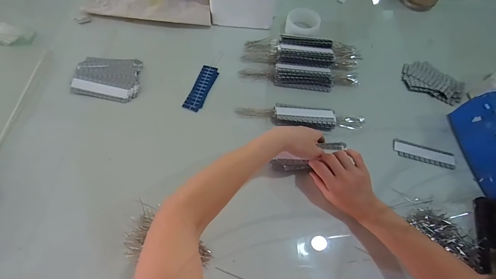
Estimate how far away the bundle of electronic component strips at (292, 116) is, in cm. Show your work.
Endpoints: (234, 110), (363, 123)
Real size ≈ 28.9 cm
Apparent size = √((363 − 234)² + (123 − 110)²) = 130 px
Focal length ≈ 260 px
Depth = focal length × real size ÷ apparent size = 260 × 28.9 ÷ 130 = 57.8 cm
